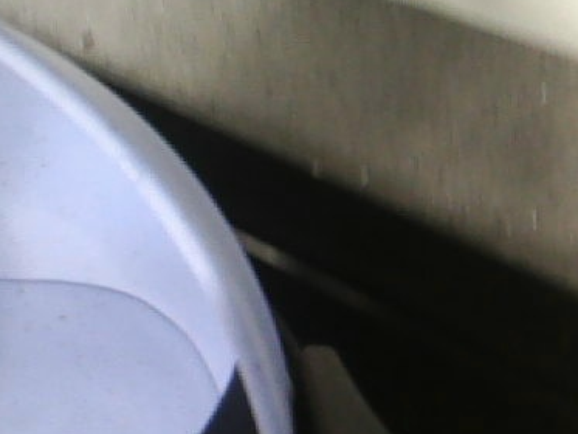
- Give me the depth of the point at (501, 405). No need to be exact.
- It's about 12 inches away.
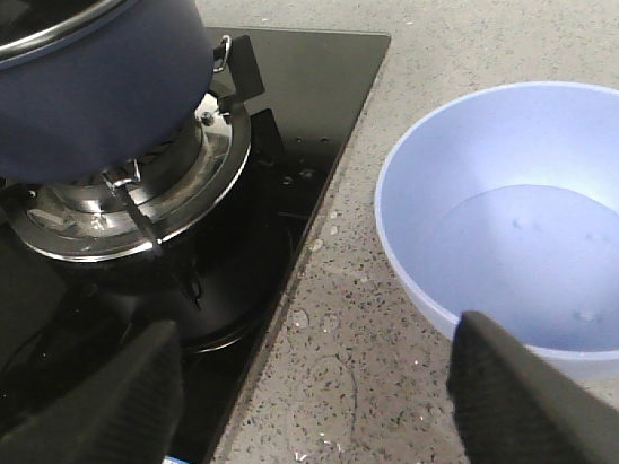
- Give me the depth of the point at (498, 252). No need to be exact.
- It's about 12 inches away.
